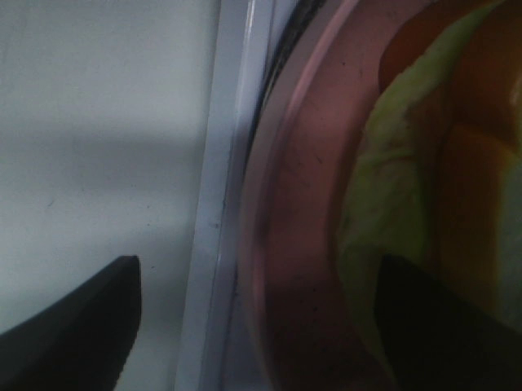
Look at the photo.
(1) whats the distance gripper tips -> the round pink plate seen at <308, 348>
Options: 2.3 inches | 3.4 inches
Solution: 2.3 inches
